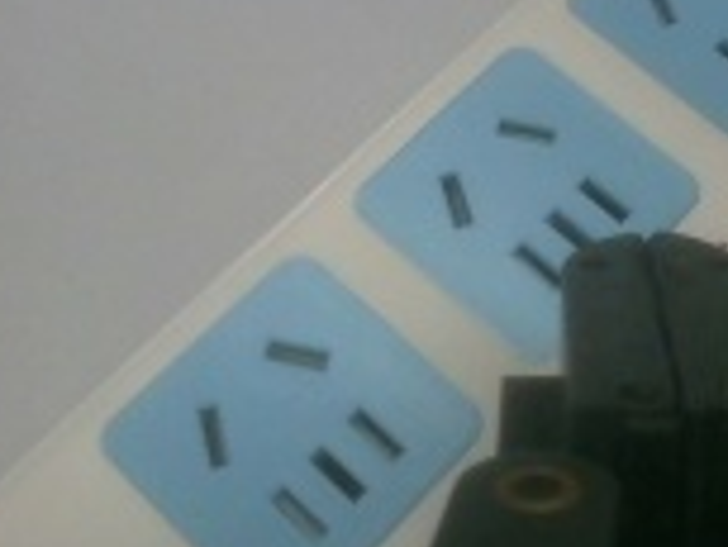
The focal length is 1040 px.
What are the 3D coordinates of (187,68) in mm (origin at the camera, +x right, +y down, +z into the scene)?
(-29, -35, 181)

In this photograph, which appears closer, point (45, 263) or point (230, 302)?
point (230, 302)

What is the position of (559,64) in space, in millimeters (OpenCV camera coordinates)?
(27, -29, 140)

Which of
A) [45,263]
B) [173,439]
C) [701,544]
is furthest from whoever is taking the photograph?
[45,263]

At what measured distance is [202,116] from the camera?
0.178 meters

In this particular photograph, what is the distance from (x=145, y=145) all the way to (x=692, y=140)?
9.0cm

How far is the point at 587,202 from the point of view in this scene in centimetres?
13.2

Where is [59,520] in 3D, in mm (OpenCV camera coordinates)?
(-34, 29, 128)

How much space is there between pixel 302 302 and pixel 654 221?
46mm

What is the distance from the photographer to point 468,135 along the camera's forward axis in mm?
138

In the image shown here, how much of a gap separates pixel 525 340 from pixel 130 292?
0.227 ft

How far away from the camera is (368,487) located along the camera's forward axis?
0.124 m

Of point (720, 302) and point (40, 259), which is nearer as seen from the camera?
point (720, 302)

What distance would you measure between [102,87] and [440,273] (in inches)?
3.10

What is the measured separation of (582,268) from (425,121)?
4.6 centimetres

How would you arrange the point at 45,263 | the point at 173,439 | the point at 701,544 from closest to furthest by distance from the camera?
the point at 701,544, the point at 173,439, the point at 45,263

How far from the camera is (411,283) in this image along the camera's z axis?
0.432 ft

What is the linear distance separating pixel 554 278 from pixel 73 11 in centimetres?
10.3

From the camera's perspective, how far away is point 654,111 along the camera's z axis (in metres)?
0.135

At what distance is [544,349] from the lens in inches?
4.99

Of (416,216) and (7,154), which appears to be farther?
(7,154)

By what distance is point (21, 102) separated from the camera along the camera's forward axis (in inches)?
7.18

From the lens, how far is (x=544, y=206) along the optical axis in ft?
0.436
